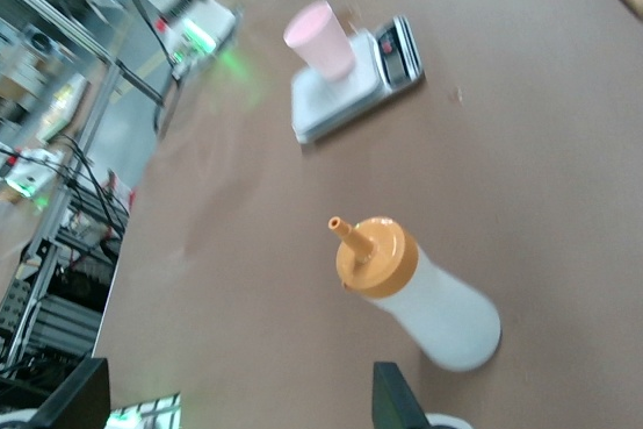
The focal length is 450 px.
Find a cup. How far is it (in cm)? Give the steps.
Location: (322, 38)
Edge pixels: (297, 14), (352, 69)
Span in the image = √((352 − 297)² + (69 − 14)²) = 78 px
Actual span ≈ 11.2 cm
Depth = focal length × actual span / span in the image = 450 × 11.2 / 78 = 64.6 cm
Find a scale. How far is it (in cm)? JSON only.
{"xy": [352, 90], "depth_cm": 62.0}
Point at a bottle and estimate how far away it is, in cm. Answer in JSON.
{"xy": [417, 293], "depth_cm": 30.2}
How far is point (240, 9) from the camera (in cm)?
119.8
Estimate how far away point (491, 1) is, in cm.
58.0
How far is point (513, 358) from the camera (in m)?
0.355
